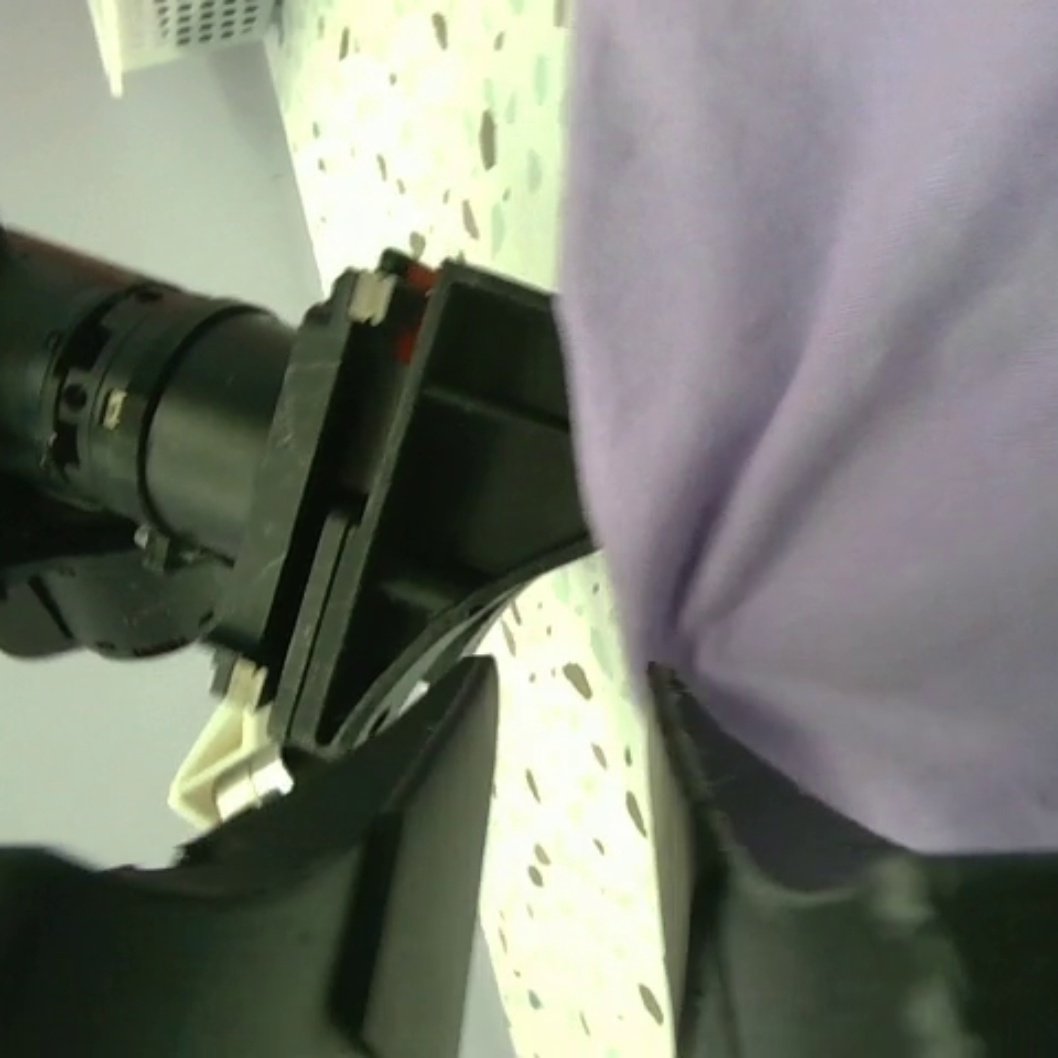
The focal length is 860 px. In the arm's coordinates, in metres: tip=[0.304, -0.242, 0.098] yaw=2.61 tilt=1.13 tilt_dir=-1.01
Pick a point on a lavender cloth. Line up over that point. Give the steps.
Lavender cloth: at (935, 281)
Spot straight below the gripper: (675, 648)
Offset right in the image ≈ 0.022 m
Offset up in the image ≈ 0.066 m
Image right, in the arm's axes = (cos(yaw), sin(yaw)) = (cos(2.61), sin(2.61)) = (-0.862, 0.507)
Image up, in the arm's axes = (-sin(yaw), cos(yaw)) = (-0.507, -0.862)
Move = offset right × image right + offset up × image up = 0.022 × (-0.862, 0.507) + 0.066 × (-0.507, -0.862) = (-0.052, -0.046) m
New position = tip + move = (0.304, -0.242) + (-0.052, -0.046) = (0.252, -0.288) m
Length of the move = √((-0.052)² + (-0.046)²) = 0.069 m
Lined up to begin with (within 0.02 m)? 0.069 ≥ 0.02, so no
